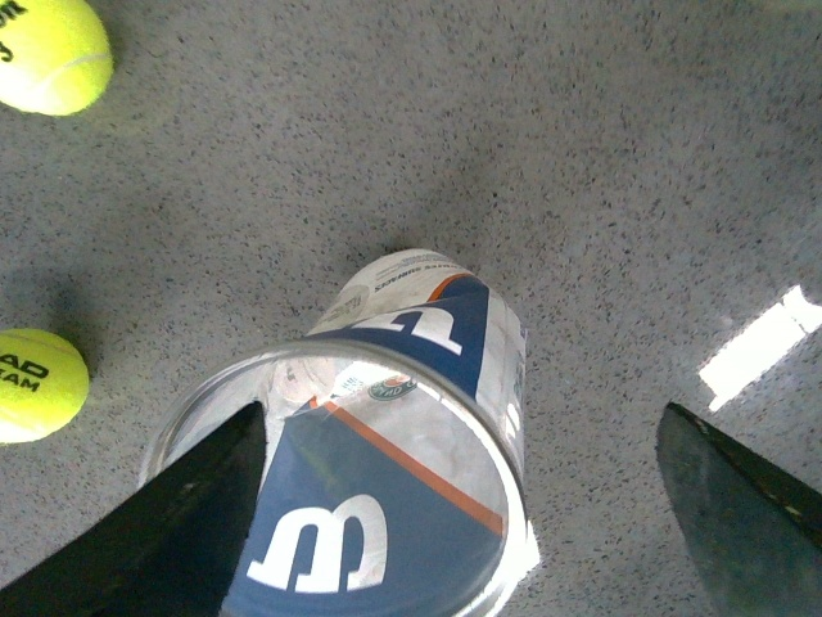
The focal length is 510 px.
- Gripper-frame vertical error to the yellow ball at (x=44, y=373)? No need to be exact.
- 10 cm down
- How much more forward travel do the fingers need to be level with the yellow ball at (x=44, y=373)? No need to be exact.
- 15 cm
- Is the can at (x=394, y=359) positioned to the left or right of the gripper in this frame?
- left
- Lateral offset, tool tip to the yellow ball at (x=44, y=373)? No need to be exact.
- 21 cm to the left
